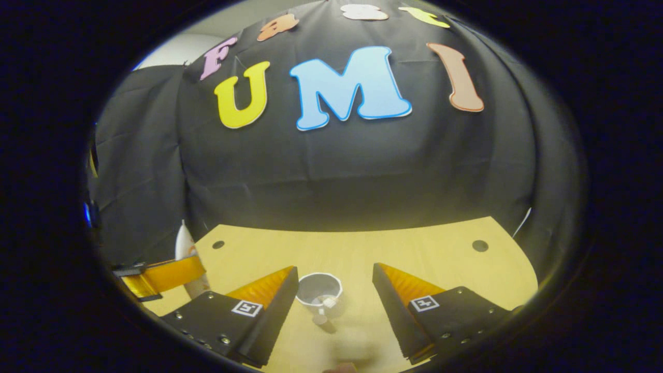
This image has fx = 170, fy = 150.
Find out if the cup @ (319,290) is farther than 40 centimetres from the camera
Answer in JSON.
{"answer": false}

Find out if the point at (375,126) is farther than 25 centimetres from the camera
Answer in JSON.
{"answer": true}

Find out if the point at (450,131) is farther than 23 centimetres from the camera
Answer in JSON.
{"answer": true}

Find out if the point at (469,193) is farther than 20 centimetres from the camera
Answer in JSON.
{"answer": true}

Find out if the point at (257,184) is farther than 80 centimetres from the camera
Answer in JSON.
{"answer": false}

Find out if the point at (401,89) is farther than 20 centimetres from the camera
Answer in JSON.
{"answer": true}

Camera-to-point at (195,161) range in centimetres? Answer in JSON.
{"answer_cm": 64.0}

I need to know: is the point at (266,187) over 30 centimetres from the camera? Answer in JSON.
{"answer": true}

